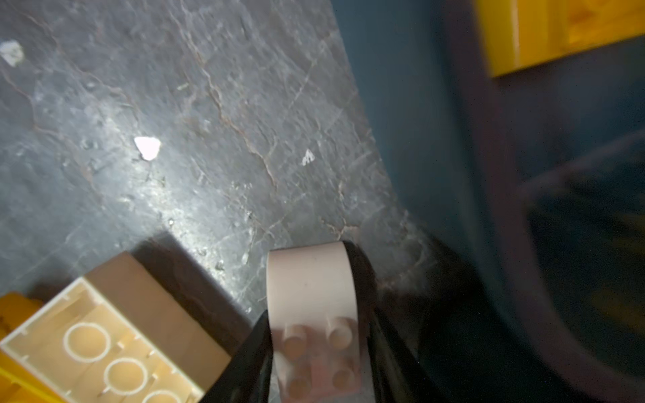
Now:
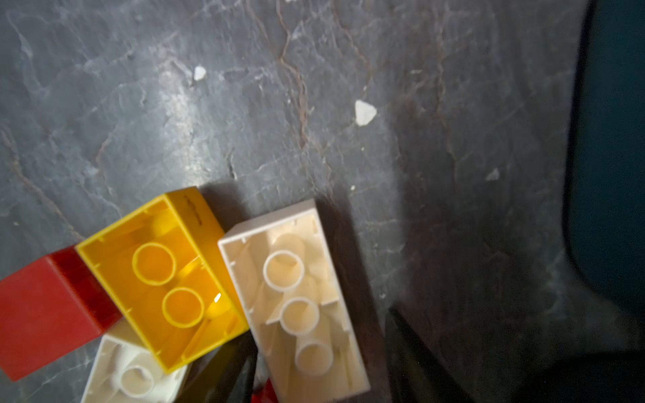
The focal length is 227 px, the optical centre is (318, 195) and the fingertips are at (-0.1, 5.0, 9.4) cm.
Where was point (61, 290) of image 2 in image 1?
out of view
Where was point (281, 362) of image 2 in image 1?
out of view
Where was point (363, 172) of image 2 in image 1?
[174, 204]
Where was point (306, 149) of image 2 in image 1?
[105, 204]
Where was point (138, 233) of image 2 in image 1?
out of view
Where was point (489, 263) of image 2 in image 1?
[340, 241]
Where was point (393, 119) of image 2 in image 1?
[181, 141]
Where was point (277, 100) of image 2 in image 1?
[51, 167]
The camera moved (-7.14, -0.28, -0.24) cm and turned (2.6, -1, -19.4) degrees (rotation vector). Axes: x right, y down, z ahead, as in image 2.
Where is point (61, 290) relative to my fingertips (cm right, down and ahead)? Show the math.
Same point in image 1: out of view, so can't triangulate
Estimated depth ≈ 7.8 cm
Right of the camera ≈ -8.9 cm
Down from the camera ≈ 3.1 cm
From the fingertips = (right, down, depth) − fingertips = (-8.9, 3.1, 7.8) − (-0.1, 5.0, 9.4) = (-8.8, -1.9, -1.6) cm
If I closed now, would that point be between the fingertips? no
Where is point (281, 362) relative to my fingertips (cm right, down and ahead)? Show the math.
Same point in image 1: out of view, so can't triangulate
Estimated depth ≈ 7.9 cm
Right of the camera ≈ -1.3 cm
Down from the camera ≈ 5.4 cm
From the fingertips = (right, down, depth) − fingertips = (-1.3, 5.4, 7.9) − (-0.1, 5.0, 9.4) = (-1.2, 0.4, -1.5) cm
If I closed now, would that point be between the fingertips? yes
